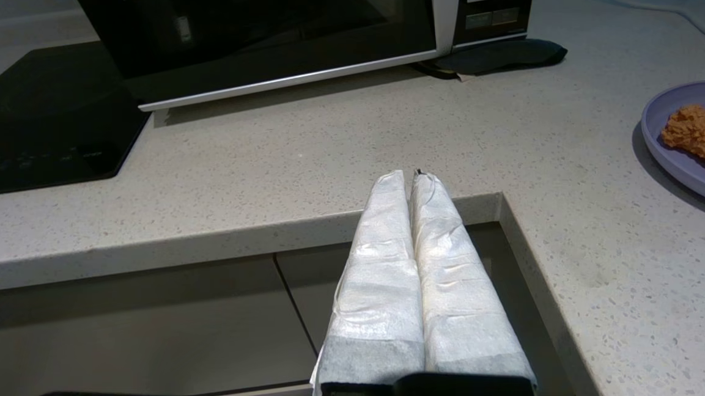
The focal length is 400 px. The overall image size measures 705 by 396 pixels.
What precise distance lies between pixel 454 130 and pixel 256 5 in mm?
247

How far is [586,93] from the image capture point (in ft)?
1.394

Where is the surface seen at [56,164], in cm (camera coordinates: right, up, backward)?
(-35.3, 4.0, -48.1)

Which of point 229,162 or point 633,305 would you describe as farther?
point 229,162

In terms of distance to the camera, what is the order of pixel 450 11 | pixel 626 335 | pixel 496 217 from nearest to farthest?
1. pixel 626 335
2. pixel 496 217
3. pixel 450 11

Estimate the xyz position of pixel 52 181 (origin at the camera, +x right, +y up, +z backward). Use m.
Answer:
(-0.340, 0.018, -0.456)

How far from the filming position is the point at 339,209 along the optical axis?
13.95 inches

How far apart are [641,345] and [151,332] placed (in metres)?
0.473

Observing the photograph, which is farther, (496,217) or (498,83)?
(498,83)

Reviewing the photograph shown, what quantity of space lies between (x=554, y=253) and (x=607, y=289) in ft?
0.136

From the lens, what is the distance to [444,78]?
1.613ft

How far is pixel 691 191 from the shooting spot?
0.312 m

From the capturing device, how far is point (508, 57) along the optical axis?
47.8 cm

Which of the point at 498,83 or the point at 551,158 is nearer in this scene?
the point at 551,158

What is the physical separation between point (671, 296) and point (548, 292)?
77 mm

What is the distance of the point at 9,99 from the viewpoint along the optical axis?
0.647m

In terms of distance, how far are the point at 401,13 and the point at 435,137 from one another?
0.152 meters

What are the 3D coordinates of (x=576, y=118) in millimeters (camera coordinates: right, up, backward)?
(229, 81, -396)

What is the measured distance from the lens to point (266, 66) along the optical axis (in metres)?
0.462

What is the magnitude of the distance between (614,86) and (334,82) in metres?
0.333

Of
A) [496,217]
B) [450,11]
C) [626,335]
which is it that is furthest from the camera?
[450,11]

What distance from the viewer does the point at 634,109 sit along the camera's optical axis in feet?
1.300

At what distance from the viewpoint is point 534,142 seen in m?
0.379
